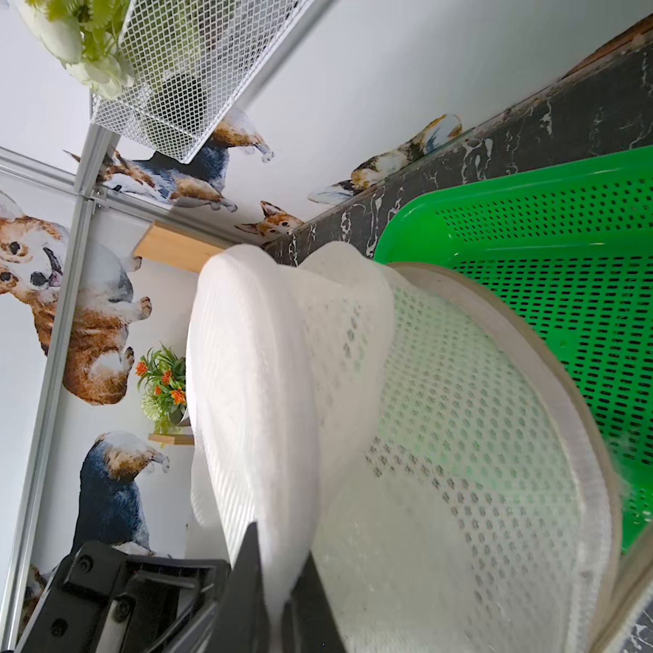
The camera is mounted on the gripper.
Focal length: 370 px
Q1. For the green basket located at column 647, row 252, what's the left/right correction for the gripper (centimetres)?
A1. 33.6 to the right

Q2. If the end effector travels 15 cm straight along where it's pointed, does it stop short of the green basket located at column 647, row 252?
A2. Yes

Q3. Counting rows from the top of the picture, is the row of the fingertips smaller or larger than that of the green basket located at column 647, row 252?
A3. Larger

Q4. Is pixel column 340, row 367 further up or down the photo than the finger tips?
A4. Up

